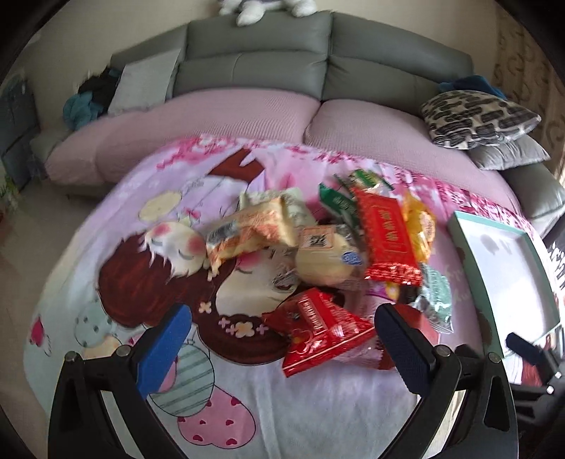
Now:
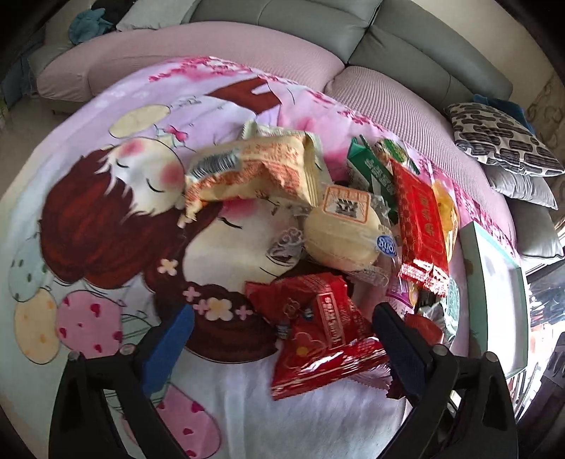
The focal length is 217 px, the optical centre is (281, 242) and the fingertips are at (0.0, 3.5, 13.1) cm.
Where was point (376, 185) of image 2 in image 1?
[346, 215]
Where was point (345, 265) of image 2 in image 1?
[326, 281]
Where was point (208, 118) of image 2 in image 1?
[212, 196]
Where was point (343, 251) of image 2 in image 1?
[323, 272]
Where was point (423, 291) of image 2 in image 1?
[402, 285]
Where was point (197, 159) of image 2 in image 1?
[211, 231]
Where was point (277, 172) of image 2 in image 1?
[263, 231]
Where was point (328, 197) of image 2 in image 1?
[303, 237]
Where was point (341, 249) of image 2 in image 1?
[321, 271]
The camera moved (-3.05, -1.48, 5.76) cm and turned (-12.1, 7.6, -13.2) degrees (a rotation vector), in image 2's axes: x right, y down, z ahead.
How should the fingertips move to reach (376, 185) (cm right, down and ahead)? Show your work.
Match in image 1: (346, 215)
Lens distortion: too large to triangulate
Estimated depth ≈ 16.8 cm
Right of the camera ≈ 8.1 cm
Down from the camera ≈ -4.9 cm
From the fingertips = (right, down, depth) − fingertips = (8.1, -4.9, 16.8) − (0.0, 3.5, 13.1) = (8.1, -8.4, 3.7) cm
Between the fingers? no
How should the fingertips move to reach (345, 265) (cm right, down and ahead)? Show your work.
Match in image 1: (326, 281)
Lens distortion: small
With the camera's turn undone = (326, 281) rotated by (12.1, -7.6, 13.2) degrees = (292, 240)
Shift in x = 292 − 345 = -53 px
Pixels from centre = 292 − 281 = 11 px
Depth = (focal length × move right − pixels from centre × move ahead) / shift = (217 × (-3.05) − 11 × 5.76) / (-53) = (-661.85 − 63.36) / (-53) = -725.21 / (-53) = 13.7 cm
Right of the camera ≈ 4.2 cm
Down from the camera ≈ 1.5 cm
From the fingertips = (right, down, depth) − fingertips = (4.2, 1.5, 13.7) − (0.0, 3.5, 13.1) = (4.2, -2.0, 0.6) cm
Between the fingers? maybe
